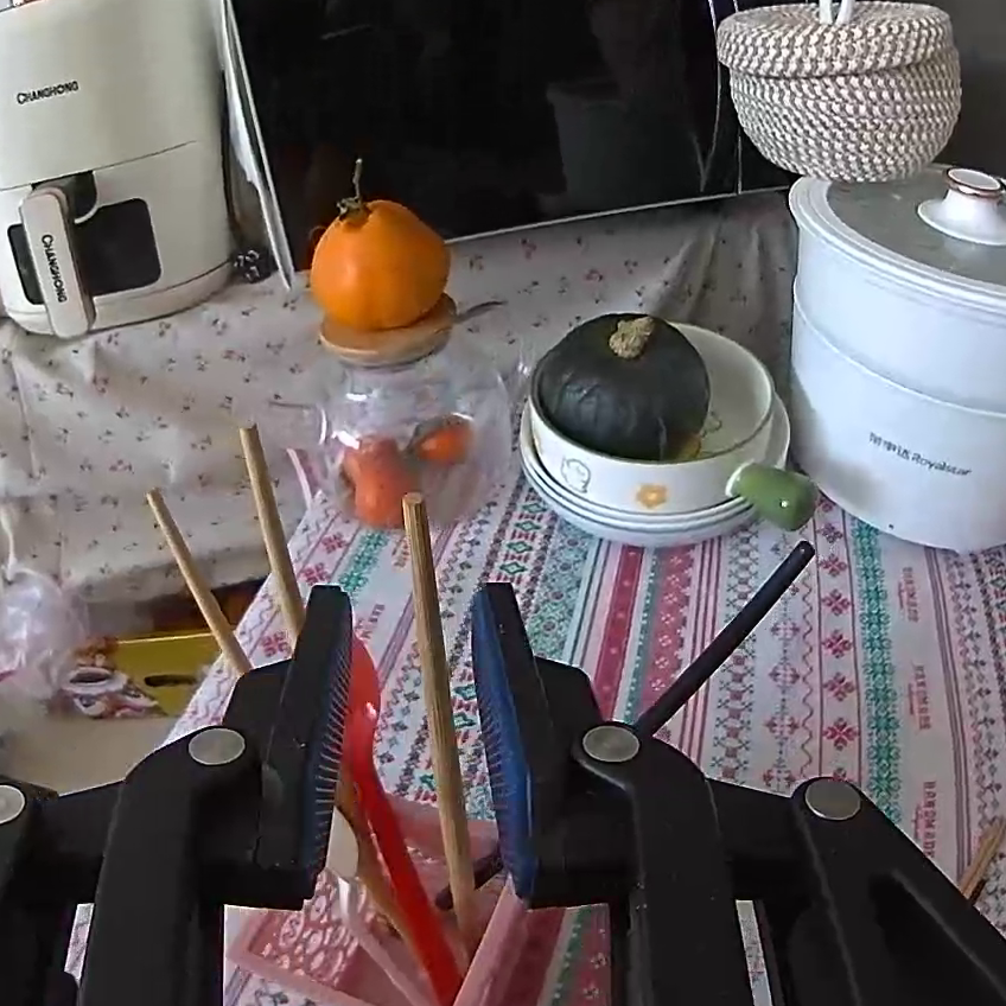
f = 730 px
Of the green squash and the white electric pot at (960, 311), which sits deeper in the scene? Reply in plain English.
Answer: Comparing how far the green squash and the white electric pot at (960, 311) are from the camera, the farther is the green squash.
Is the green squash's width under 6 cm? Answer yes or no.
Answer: no
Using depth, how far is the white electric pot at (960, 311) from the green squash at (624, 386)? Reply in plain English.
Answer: The straight-line distance between the white electric pot at (960, 311) and the green squash at (624, 386) is 18.8 cm.
